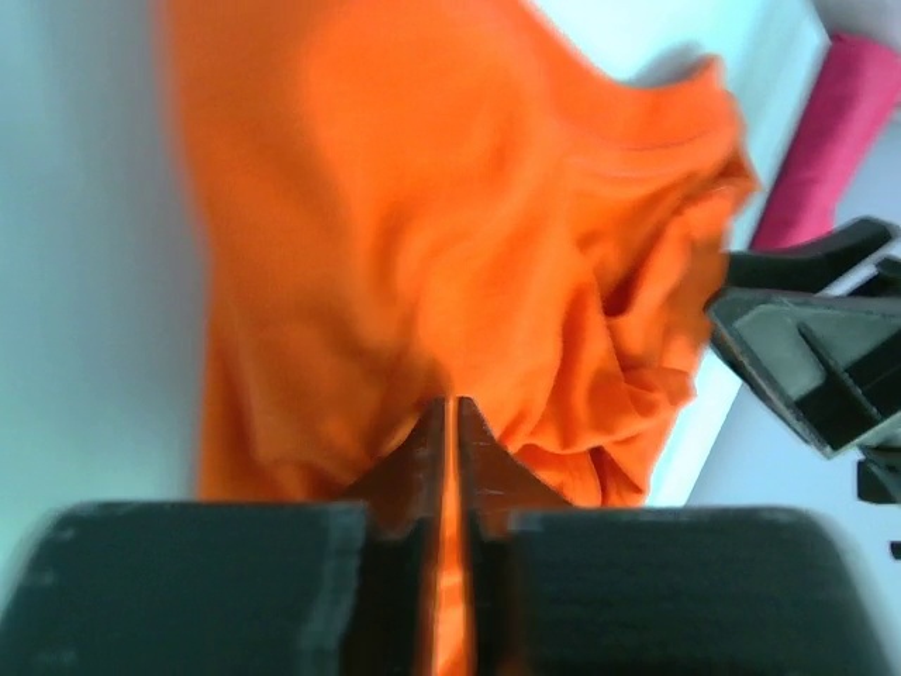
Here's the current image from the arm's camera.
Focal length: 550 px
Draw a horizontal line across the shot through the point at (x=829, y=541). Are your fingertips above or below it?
above
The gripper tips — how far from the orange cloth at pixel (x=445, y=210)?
53 mm
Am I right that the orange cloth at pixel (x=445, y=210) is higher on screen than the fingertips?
yes
